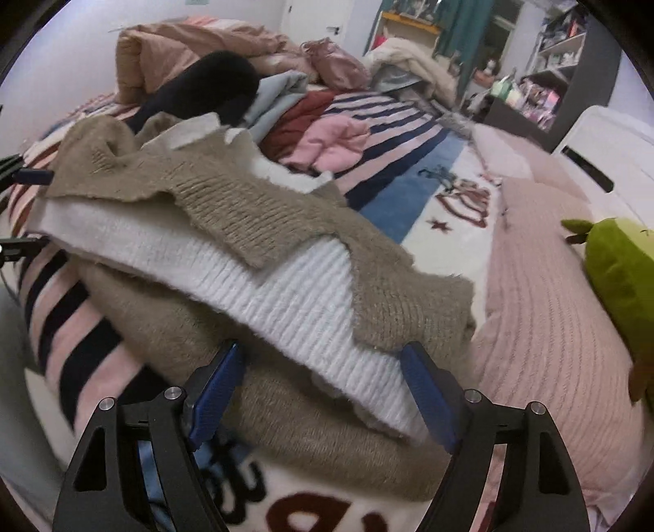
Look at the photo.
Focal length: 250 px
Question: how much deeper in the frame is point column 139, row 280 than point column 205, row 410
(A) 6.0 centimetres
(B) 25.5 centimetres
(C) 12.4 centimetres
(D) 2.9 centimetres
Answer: (A) 6.0 centimetres

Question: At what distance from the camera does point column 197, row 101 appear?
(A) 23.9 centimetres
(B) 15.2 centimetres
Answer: (A) 23.9 centimetres

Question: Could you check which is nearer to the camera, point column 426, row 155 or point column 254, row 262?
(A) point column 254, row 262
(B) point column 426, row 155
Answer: (A) point column 254, row 262

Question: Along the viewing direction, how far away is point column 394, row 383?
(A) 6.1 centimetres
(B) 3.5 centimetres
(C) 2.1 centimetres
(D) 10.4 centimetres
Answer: (D) 10.4 centimetres

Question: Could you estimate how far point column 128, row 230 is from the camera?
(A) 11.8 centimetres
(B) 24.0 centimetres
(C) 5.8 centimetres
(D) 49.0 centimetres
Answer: (A) 11.8 centimetres

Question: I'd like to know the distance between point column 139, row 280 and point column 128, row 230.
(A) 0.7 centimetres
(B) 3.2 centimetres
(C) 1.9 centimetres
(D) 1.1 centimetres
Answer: (B) 3.2 centimetres

